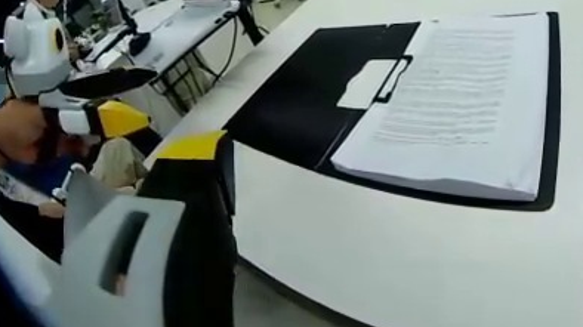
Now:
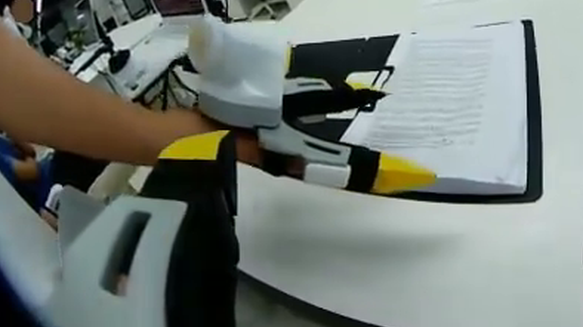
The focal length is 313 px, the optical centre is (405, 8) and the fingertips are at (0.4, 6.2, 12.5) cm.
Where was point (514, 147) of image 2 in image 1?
[529, 148]
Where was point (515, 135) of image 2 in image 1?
[532, 135]
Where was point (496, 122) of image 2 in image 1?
[513, 120]
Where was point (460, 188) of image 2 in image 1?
[470, 191]
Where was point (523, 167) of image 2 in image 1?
[535, 173]
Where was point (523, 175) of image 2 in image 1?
[535, 181]
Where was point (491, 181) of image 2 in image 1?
[502, 186]
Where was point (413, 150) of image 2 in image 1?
[425, 146]
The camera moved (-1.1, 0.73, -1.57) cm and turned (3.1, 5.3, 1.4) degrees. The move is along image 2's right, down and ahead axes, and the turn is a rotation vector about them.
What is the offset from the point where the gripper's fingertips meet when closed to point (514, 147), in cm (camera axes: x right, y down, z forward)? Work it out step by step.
Match in image 1: (529, 148)
Lens distortion: too large to triangulate
Depth ≈ 27.1 cm
Right of the camera ≈ 10.6 cm
Down from the camera ≈ 13.6 cm
Offset = (right, down, depth) - fingertips = (10.6, 13.6, 27.1) - (0.4, 6.2, 12.5) = (10.2, 7.4, 14.6) cm
Is that point where the fingertips would close? no
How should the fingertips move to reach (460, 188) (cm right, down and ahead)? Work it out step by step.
Match in image 1: (470, 191)
Lens distortion: noticeable, but triangulation still works here
Without the rotation = (470, 191) rotated by (-3.1, -5.3, -1.4) degrees = (447, 210)
Parallax in y = 210 - 188 = 22 px
Pixels from centre = 210 - 8 = 202 px
Depth = (focal length * move down - pixels from centre * move ahead) / parallax = (313 * 0.73 - 202 * (-1.57)) / 22 = (228.49 - (-317.14)) / 22 = 545.63 / 22 = 24.8 cm
Right of the camera ≈ 5.0 cm
Down from the camera ≈ 16.5 cm
Offset = (right, down, depth) - fingertips = (5.0, 16.5, 24.8) - (0.4, 6.2, 12.5) = (4.6, 10.3, 12.3) cm
Is that point where the fingertips would close? no
